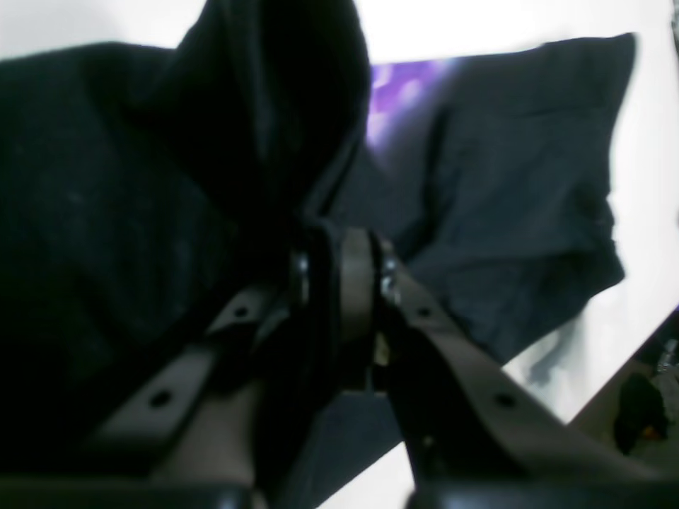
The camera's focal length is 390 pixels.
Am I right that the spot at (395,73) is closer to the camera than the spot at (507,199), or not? Yes.
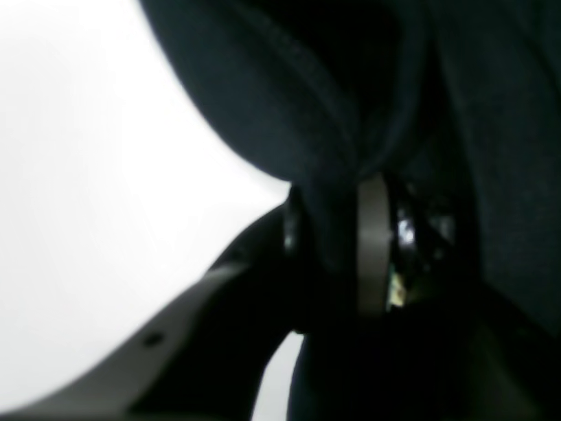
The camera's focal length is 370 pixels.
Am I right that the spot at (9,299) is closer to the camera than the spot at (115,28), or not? No.
